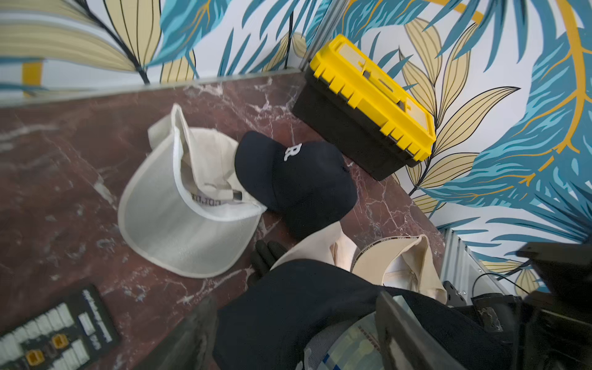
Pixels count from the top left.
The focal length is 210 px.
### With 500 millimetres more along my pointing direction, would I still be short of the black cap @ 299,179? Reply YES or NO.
NO.

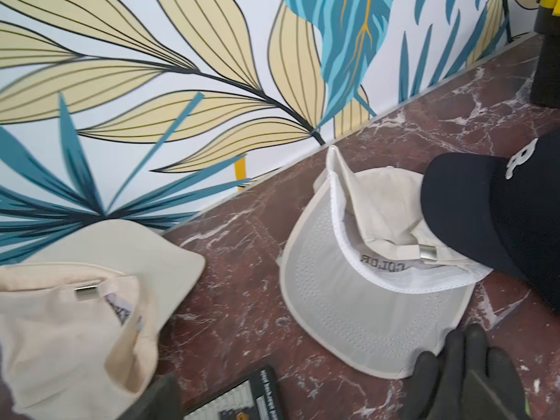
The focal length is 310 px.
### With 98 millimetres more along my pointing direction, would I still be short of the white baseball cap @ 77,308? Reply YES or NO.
YES.

